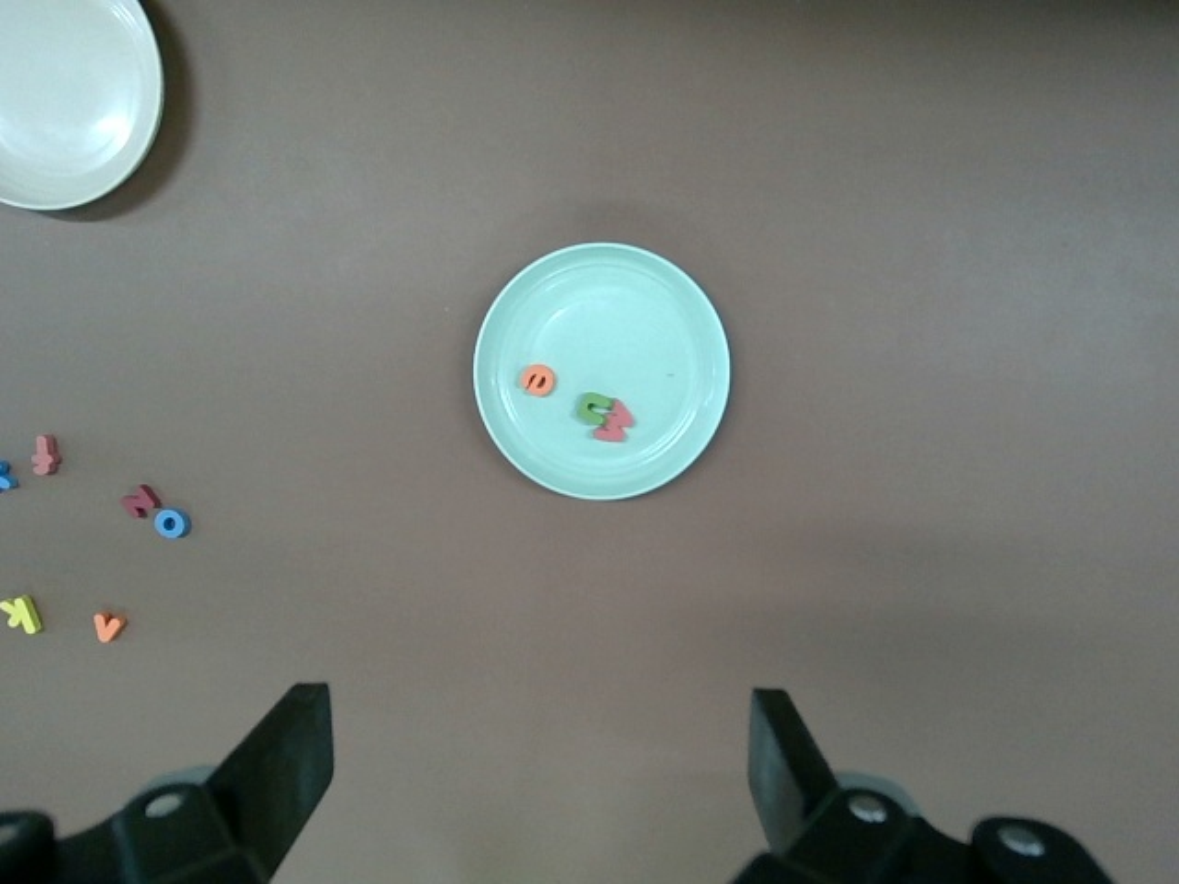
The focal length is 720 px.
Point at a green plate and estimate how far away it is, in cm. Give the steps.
Position in the image: (673, 332)
Edges: (474, 372), (730, 372)
Size in the image = 730 − 474 = 256 px
Real size ≈ 19.9 cm
Distance = focal length × real size / size in the image = 720 × 19.9 / 256 = 56.0 cm
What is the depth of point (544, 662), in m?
0.617
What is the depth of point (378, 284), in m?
0.572
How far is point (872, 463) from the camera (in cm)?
58.2
